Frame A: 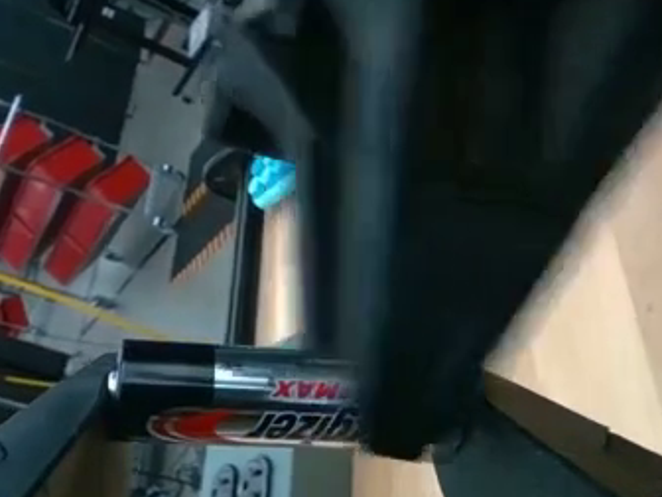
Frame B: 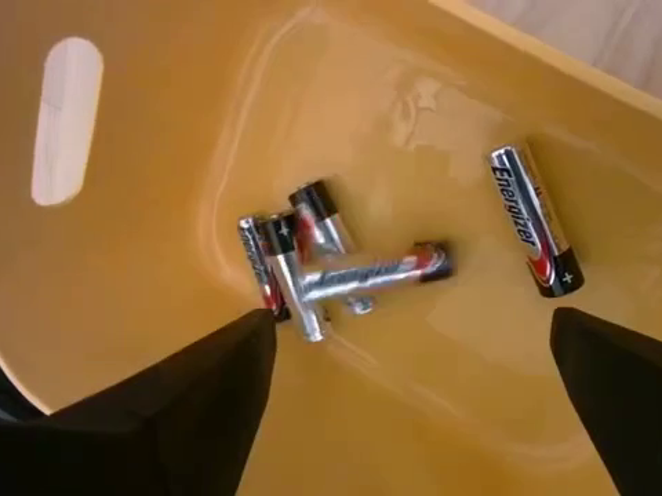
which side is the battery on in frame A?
left
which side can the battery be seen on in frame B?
right
